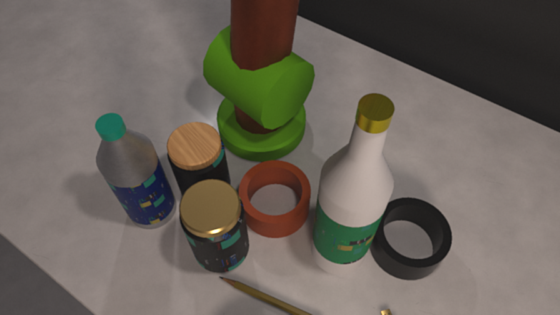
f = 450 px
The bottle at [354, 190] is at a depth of 430mm.
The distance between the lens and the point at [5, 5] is 911mm.
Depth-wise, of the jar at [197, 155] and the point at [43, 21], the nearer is the jar at [197, 155].
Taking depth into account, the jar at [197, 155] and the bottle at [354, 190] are 226mm apart.
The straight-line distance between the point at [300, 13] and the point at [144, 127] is 473mm.
